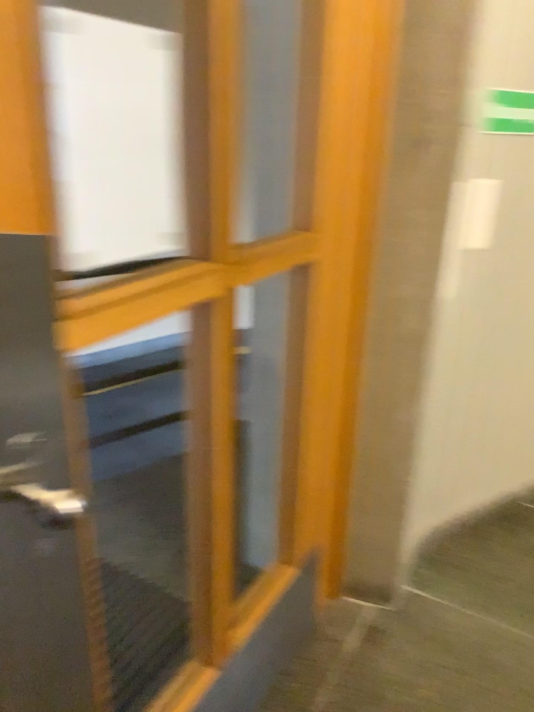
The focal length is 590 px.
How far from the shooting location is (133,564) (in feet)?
6.66

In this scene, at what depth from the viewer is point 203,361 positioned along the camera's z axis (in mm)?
1045

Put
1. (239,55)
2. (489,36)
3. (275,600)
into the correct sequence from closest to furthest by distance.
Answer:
(239,55), (275,600), (489,36)

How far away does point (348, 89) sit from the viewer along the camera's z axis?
1299mm

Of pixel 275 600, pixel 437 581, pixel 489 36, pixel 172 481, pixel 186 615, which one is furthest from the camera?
pixel 172 481

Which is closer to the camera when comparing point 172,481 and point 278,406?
point 278,406

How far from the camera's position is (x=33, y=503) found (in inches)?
28.7

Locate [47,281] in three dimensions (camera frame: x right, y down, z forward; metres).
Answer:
(-0.26, -0.08, 0.69)

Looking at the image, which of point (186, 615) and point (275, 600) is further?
point (186, 615)

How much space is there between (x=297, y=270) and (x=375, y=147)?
1.32ft

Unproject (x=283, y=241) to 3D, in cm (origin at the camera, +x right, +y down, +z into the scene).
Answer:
(4, -22, 121)

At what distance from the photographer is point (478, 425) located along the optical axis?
7.35 feet

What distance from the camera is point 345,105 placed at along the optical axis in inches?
51.5

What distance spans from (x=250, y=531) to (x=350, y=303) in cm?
93

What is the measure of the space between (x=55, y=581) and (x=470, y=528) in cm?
189

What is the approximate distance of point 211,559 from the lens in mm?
1205

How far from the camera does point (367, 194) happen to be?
1.49m

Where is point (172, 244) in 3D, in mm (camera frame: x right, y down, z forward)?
(-148, -164, 935)

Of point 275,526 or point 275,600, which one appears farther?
point 275,526

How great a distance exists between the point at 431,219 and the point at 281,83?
50 cm

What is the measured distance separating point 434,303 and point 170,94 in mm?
1137

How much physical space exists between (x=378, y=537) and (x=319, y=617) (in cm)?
31

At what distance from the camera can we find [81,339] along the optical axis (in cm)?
74
